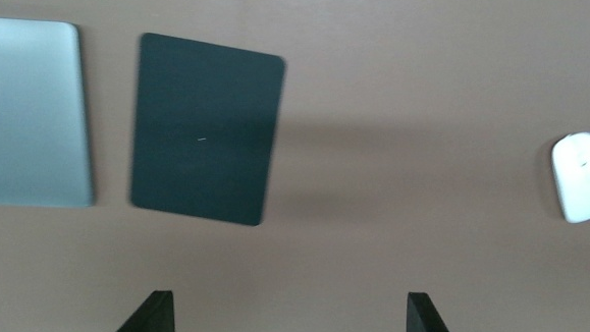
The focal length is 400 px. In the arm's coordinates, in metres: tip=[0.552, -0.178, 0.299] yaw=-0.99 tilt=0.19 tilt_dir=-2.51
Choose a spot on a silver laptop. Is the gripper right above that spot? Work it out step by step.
Silver laptop: at (38, 140)
Where the gripper would land: (304, 132)
Error right in the picture ≈ -0.299 m
Error up in the picture ≈ 0.001 m
Picture right, in the arm's axes = (cos(yaw), sin(yaw)) = (cos(-0.99), sin(-0.99)) = (0.549, -0.836)
Picture up, in the arm's axes = (-sin(yaw), cos(yaw)) = (0.836, 0.549)
Move = error right × picture right + error up × picture up = -0.299 × (0.549, -0.836) + 0.001 × (0.836, 0.549) = (-0.163, 0.251) m
New position = tip + move = (0.552, -0.178) + (-0.163, 0.251) = (0.389, 0.073) m
Length of the move = √((-0.163)² + 0.251²) = 0.299 m
Lined up (within 0.02 m)? 0.299 ≥ 0.02, so no
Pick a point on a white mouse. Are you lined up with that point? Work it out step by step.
White mouse: at (581, 163)
Where the gripper would land: (304, 132)
Error right in the picture ≈ 0.324 m
Error up in the picture ≈ -0.040 m
Picture right, in the arm's axes = (cos(yaw), sin(yaw)) = (cos(-0.99), sin(-0.99)) = (0.549, -0.836)
Picture up, in the arm's axes = (-sin(yaw), cos(yaw)) = (0.836, 0.549)
Move = error right × picture right + error up × picture up = 0.324 × (0.549, -0.836) + (-0.040) × (0.836, 0.549) = (0.144, -0.293) m
New position = tip + move = (0.552, -0.178) + (0.144, -0.293) = (0.696, -0.471) m
Length of the move = √(0.144² + (-0.293)²) = 0.326 m
Lined up (within 0.02 m)? 0.326 ≥ 0.02, so no
